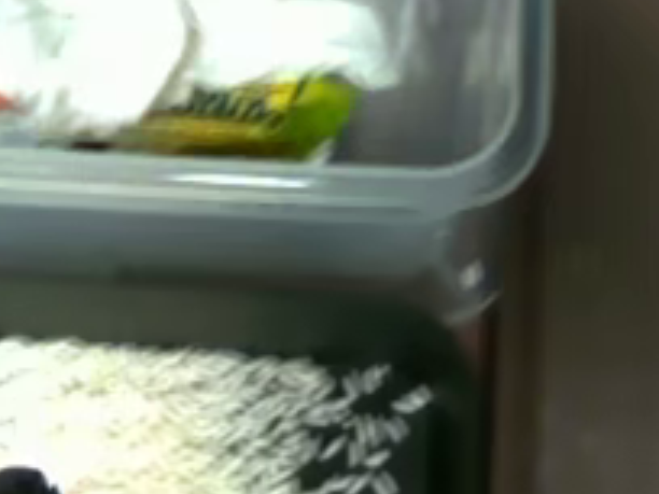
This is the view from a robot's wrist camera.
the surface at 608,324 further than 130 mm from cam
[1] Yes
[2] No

1

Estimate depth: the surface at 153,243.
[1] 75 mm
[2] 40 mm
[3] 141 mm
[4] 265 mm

4

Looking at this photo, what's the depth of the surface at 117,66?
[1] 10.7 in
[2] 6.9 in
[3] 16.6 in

1

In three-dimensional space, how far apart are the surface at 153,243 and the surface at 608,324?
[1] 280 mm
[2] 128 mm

2

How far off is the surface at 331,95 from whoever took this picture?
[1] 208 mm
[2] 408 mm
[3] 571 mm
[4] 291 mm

4

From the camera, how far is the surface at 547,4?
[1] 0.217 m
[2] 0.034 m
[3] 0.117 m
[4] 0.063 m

1

